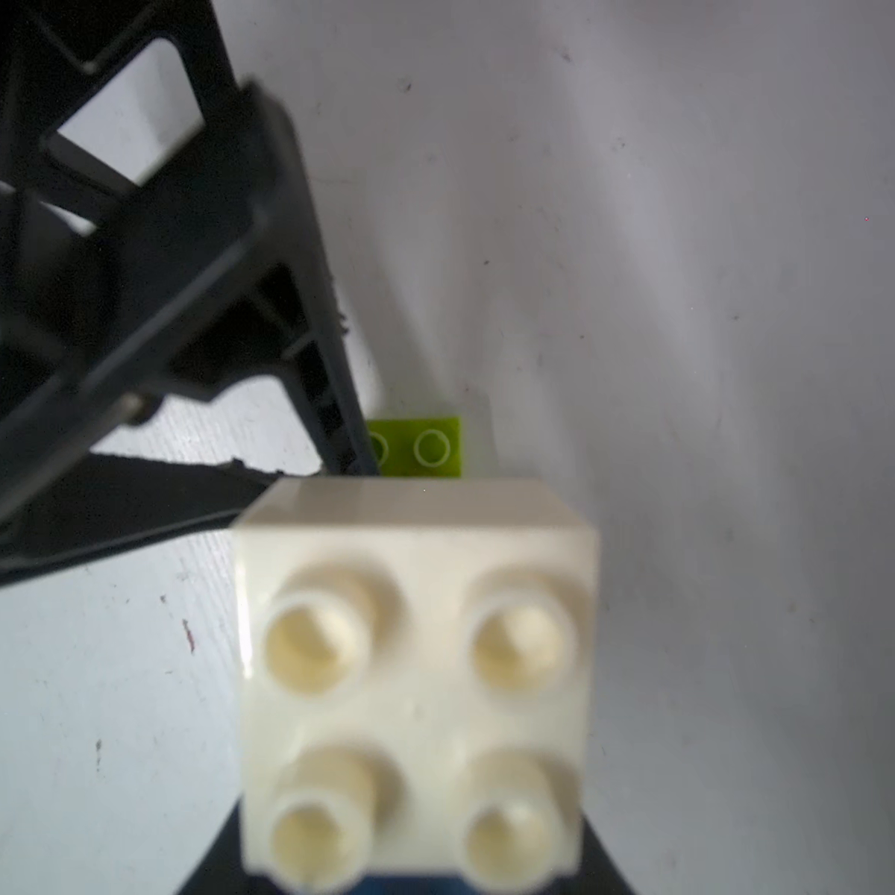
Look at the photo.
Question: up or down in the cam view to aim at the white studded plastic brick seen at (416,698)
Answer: up

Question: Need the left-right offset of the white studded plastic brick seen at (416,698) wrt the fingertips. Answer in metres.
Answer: right 0.002 m

